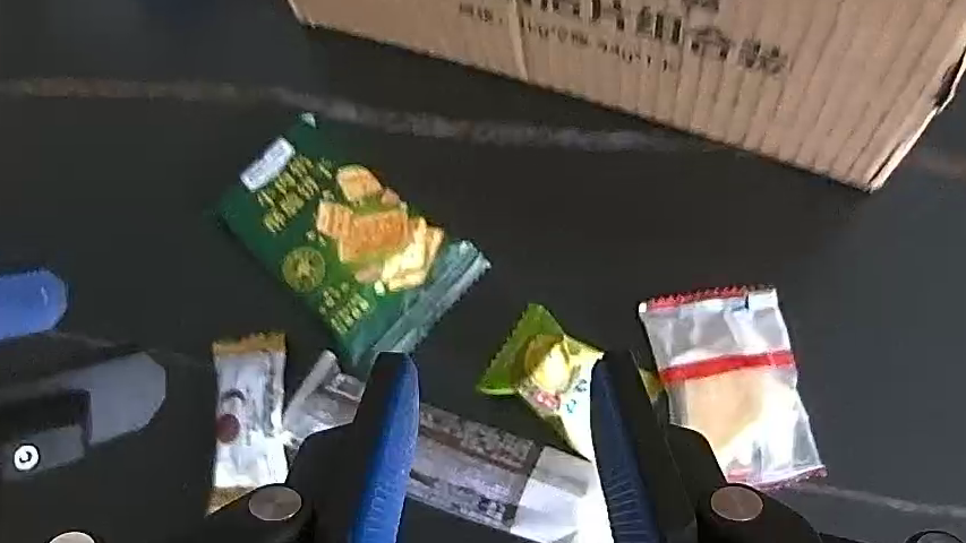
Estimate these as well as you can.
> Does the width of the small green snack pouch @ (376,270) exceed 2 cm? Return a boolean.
True
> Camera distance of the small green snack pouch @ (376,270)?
21.1 cm
